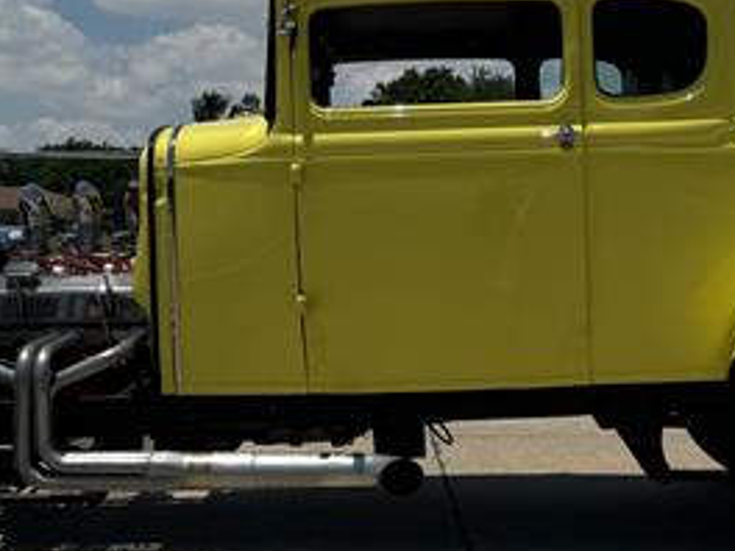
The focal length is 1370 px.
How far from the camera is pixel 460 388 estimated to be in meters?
4.88

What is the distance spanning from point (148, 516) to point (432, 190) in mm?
2112

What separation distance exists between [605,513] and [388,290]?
5.70ft

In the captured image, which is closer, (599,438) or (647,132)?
(647,132)

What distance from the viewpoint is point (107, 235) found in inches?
222

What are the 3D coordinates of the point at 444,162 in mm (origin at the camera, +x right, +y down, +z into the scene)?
(268, -393, 4762)

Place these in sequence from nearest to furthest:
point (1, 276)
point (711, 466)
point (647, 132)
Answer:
1. point (647, 132)
2. point (1, 276)
3. point (711, 466)

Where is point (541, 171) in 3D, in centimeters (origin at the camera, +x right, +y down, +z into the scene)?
(61, -36, 474)

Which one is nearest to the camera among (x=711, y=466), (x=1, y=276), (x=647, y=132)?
(x=647, y=132)

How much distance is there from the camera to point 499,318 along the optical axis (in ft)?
15.8

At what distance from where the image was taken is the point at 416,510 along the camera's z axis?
5.99 m

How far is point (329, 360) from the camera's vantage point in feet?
16.0

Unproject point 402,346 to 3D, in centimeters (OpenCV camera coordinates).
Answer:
(12, 25, 485)

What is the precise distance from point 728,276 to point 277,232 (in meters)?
1.58

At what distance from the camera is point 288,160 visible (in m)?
4.81

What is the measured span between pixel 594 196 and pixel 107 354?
1869 mm

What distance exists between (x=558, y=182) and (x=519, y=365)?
659 mm

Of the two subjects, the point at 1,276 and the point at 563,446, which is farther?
the point at 563,446

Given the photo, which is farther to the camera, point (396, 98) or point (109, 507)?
point (109, 507)

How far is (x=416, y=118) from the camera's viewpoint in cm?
483

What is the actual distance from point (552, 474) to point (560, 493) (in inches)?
19.1

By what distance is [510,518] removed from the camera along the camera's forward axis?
5808mm

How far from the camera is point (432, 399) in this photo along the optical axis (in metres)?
4.97
